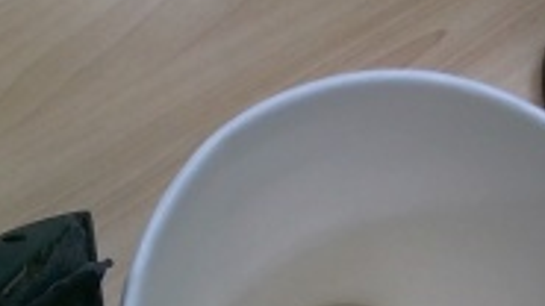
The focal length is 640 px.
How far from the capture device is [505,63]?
24.5 cm

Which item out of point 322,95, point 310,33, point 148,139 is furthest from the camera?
point 310,33

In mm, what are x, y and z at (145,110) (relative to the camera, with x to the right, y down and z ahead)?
(-43, -14, 235)

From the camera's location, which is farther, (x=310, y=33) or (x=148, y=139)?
(x=310, y=33)

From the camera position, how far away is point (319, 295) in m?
0.182

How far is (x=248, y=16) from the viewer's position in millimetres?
255

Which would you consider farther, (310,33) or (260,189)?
(310,33)

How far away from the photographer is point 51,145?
0.228 metres

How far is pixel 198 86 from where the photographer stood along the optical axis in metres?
0.240

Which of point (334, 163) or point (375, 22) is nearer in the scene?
point (334, 163)

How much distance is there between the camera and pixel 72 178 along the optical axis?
0.729ft

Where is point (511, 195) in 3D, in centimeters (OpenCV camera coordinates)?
(4.7, 0.8, 12.1)

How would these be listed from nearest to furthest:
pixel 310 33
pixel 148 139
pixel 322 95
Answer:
pixel 322 95
pixel 148 139
pixel 310 33

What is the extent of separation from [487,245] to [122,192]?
128 mm

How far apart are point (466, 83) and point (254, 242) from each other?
0.058 m

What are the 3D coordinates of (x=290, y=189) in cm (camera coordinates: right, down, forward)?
(0.4, 0.8, 13.2)

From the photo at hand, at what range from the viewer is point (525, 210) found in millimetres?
120

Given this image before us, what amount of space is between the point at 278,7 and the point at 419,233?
0.136 meters

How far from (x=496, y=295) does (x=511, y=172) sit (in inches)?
1.48

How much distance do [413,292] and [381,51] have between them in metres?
0.110

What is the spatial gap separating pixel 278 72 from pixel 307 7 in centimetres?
3.3

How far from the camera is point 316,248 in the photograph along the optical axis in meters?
0.158

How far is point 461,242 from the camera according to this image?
0.141 m
